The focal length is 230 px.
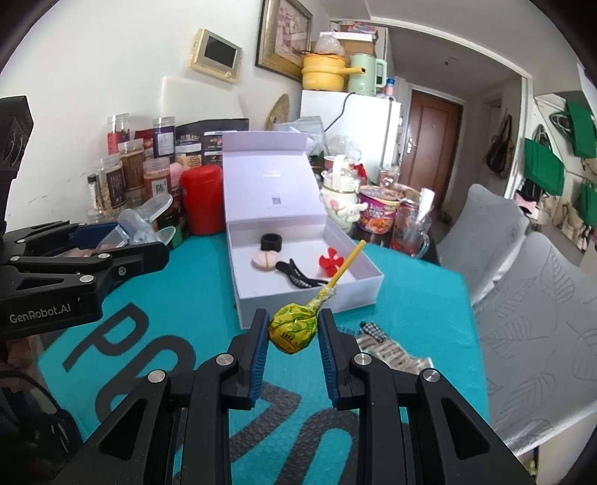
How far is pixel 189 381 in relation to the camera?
0.068 m

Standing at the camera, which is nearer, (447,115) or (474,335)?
(474,335)

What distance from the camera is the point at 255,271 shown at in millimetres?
410

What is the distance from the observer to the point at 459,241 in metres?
0.747

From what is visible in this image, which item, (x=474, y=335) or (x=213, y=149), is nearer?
(x=474, y=335)

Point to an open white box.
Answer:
(280, 300)

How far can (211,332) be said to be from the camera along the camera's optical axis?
0.289m

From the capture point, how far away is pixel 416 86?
8.174 ft

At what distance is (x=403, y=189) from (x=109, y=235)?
101.2cm

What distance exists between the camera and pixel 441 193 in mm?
3259

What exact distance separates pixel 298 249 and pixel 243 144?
302 mm

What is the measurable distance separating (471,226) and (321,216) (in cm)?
67.1

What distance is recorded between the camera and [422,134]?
2953 millimetres

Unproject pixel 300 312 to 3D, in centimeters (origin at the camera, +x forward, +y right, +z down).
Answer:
(11.5, 0.3, 2.9)

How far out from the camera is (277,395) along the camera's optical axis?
22.3 cm

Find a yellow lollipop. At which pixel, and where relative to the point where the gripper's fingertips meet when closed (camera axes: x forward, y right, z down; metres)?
[294, 327], offset (-0.020, -0.001, -0.001)

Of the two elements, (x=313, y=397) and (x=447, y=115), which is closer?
(x=313, y=397)

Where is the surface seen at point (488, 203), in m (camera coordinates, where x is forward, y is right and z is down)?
(0.645, 0.768, -0.202)

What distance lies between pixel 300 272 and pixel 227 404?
32.5 centimetres
